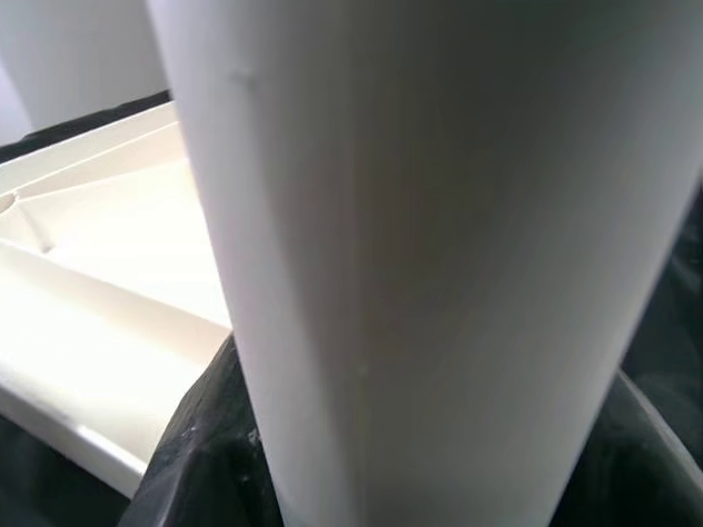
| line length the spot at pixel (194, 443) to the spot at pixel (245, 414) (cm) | 0.7 |
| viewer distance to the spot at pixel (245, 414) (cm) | 6.3 |
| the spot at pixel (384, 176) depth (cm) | 4.6 |
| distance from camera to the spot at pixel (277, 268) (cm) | 5.5 |
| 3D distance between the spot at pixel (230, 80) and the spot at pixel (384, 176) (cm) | 1.9 |
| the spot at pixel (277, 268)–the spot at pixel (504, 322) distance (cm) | 2.8 |
